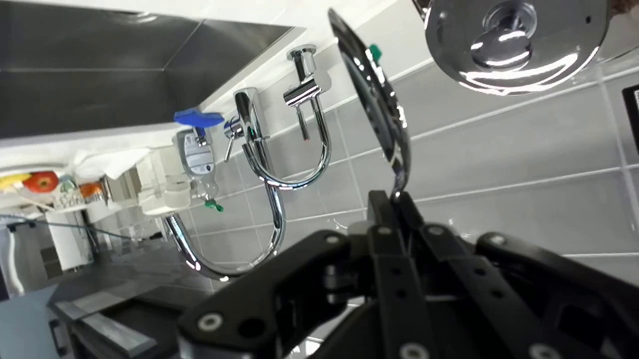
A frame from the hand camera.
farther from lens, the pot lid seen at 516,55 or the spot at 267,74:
the spot at 267,74
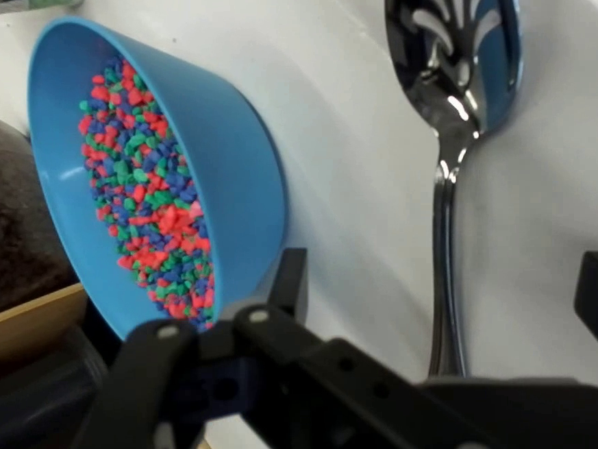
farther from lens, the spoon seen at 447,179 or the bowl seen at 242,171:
the bowl
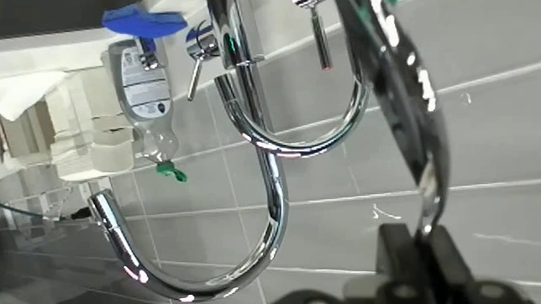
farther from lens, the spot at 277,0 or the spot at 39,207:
the spot at 39,207
